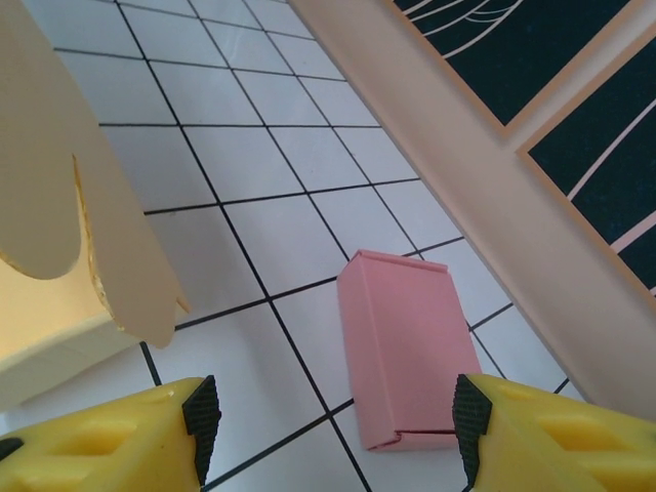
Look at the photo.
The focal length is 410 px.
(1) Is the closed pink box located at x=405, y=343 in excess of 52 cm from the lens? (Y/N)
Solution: N.
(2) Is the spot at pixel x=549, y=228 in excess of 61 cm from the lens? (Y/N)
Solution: N.
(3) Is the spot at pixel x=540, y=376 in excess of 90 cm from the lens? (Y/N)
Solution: N.
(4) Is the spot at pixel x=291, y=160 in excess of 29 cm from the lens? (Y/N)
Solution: Y.
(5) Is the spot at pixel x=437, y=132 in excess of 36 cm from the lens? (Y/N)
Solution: Y.
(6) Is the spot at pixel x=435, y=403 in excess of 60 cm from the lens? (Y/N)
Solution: N.
